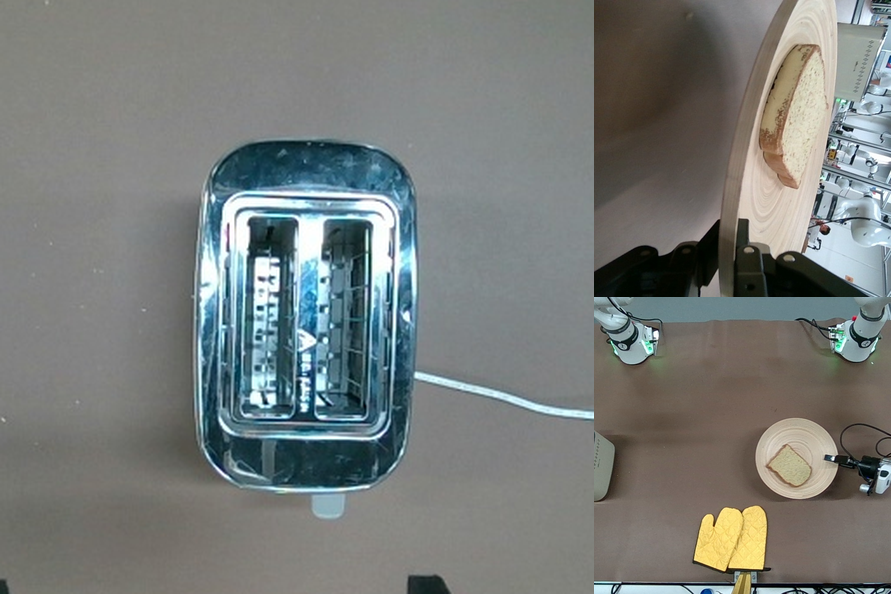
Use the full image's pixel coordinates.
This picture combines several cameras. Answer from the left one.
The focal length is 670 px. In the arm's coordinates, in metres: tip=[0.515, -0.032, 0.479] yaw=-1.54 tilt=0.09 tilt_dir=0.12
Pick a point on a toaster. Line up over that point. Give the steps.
Toaster: pixel (306, 334)
Where the gripper would land: (238, 420)
Gap right in the picture: about 0.048 m
Gap up in the picture: about 0.059 m
Picture right, in the arm's axes = (cos(yaw), sin(yaw)) = (cos(-1.54), sin(-1.54)) = (0.031, -1.000)
Picture up, in the arm's axes = (-sin(yaw), cos(yaw)) = (1.000, 0.031)
Move = gap right * picture right + gap up * picture up = 0.048 * (0.031, -1.000) + 0.059 * (1.000, 0.031) = (0.060, -0.046) m
Goal = tip + move = (0.515, -0.032) + (0.060, -0.046) = (0.575, -0.078) m
Length of the move = sqrt(0.060^2 + (-0.046)^2) = 0.076 m
Lined up before the move (within 0.02 m)? 0.076 >= 0.02, so no
